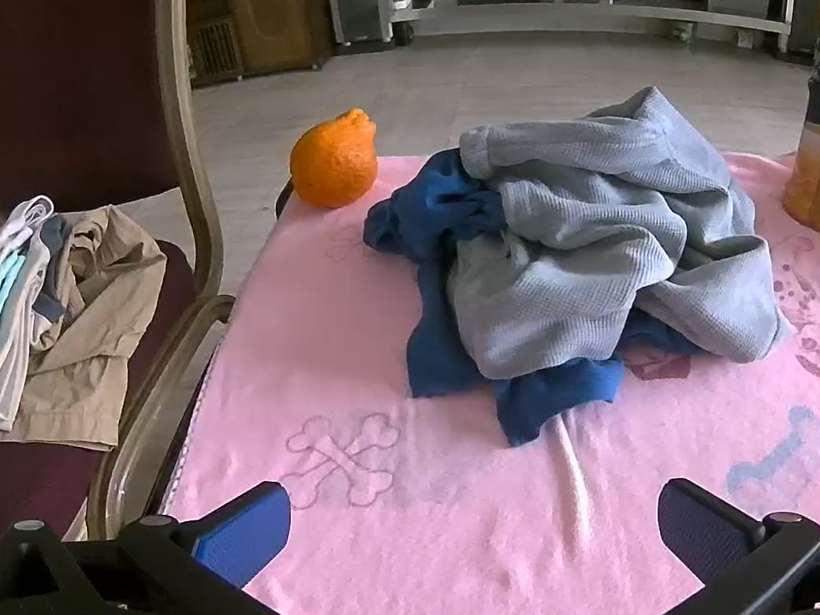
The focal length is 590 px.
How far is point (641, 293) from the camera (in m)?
0.410
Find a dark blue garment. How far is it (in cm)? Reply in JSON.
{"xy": [443, 207], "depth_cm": 43.7}
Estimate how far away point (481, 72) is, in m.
1.906
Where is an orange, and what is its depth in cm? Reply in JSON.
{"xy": [334, 165], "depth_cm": 56.6}
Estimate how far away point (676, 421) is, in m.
0.396
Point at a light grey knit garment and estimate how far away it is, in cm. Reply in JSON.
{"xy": [623, 210], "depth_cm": 42.0}
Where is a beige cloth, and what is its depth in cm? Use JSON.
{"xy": [110, 271], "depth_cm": 46.2}
